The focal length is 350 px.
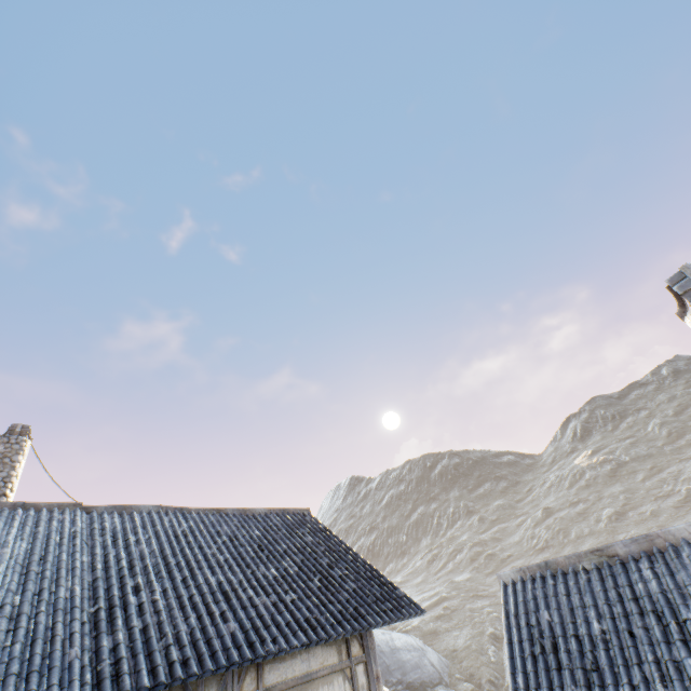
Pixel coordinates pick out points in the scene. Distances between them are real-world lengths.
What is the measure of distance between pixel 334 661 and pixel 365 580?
5.82 ft

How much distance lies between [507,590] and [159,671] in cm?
579

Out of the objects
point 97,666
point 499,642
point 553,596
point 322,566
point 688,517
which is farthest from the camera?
point 688,517

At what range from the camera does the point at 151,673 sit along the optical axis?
4176mm

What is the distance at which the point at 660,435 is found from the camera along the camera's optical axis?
222 ft

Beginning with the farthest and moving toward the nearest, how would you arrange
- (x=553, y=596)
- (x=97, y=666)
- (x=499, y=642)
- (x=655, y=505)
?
(x=655, y=505), (x=499, y=642), (x=553, y=596), (x=97, y=666)

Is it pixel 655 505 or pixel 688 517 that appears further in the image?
pixel 655 505

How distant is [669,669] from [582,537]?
5593 centimetres

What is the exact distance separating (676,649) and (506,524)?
75092 millimetres

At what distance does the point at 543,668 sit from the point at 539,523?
65.7 meters

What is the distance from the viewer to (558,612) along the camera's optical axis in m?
5.51

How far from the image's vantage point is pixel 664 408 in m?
77.2

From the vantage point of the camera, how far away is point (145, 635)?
184 inches

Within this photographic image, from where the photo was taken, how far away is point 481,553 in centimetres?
5725

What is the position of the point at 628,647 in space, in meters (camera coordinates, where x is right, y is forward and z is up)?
(3.77, 4.60, -4.02)

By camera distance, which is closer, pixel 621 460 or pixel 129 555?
pixel 129 555

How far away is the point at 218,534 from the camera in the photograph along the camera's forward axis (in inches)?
309

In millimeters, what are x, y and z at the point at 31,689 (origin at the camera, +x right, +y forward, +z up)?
(-3220, 3547, -3530)

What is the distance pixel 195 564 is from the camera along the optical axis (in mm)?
6543

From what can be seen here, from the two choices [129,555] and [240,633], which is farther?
[129,555]

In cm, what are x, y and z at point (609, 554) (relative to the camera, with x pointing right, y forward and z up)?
(428, 560, -338)

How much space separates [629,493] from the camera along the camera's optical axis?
173 feet

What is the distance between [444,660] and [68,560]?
3812 centimetres
